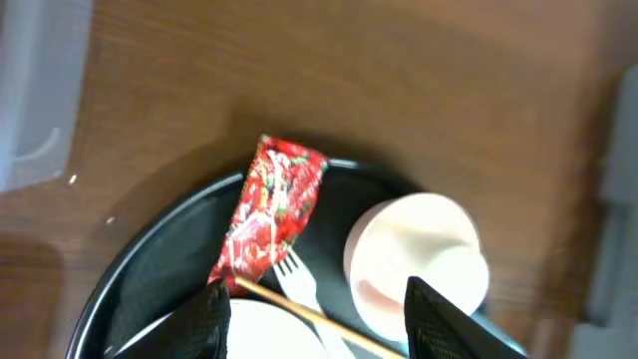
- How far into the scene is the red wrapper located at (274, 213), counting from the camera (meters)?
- In this image, the depth of the red wrapper located at (274, 213) is roughly 0.252 meters.
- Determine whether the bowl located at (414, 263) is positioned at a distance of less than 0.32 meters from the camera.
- Yes
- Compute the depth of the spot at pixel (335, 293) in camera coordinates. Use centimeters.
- From the lens, the spot at pixel (335, 293) is about 29.4 centimeters away.
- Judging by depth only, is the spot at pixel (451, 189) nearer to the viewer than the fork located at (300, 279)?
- No
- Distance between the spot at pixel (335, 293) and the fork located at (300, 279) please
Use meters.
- The real-world distance between the spot at pixel (335, 293) and the fork located at (300, 279) is approximately 0.041 meters.
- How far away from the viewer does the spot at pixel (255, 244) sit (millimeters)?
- Seen from the camera, the spot at pixel (255, 244) lies at a depth of 253 millimeters.
